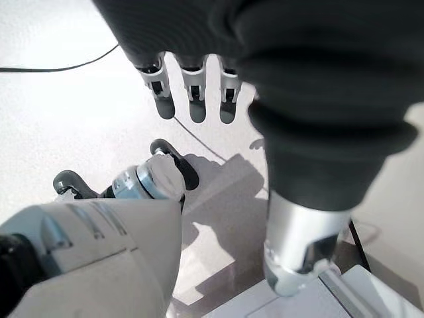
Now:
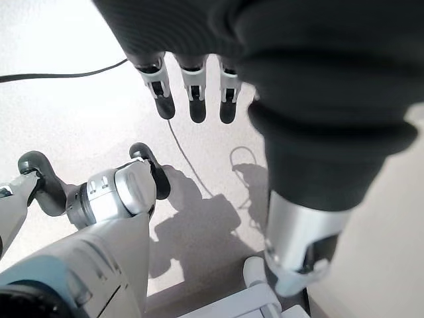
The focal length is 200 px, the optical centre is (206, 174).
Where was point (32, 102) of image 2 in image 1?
[49, 124]
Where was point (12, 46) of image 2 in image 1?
[16, 75]
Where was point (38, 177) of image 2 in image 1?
[75, 194]
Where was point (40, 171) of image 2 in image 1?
[75, 188]
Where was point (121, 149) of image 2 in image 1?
[142, 150]
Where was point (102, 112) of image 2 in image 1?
[115, 118]
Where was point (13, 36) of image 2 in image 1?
[14, 65]
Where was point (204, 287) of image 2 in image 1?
[253, 266]
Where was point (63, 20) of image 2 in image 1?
[55, 34]
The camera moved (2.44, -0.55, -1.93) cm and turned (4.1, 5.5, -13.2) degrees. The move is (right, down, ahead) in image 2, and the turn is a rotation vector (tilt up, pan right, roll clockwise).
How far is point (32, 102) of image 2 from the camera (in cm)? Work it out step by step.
In image 1: (49, 124)
Lens distortion: small
Corrected for the turn = (49, 124) rotated by (-4.1, -5.5, 13.2) degrees = (35, 97)
Disparity in y = 97 − 102 = -5 px, too small to triangulate
Depth ≈ 60.6 cm
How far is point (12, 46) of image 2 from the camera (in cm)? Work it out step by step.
In image 1: (16, 75)
Lens distortion: small
Corrected for the turn = (16, 75) rotated by (-4.1, -5.5, 13.2) degrees = (14, 39)
Disparity in y = 39 − 46 = -7 px, too small to triangulate
Depth ≈ 57.6 cm
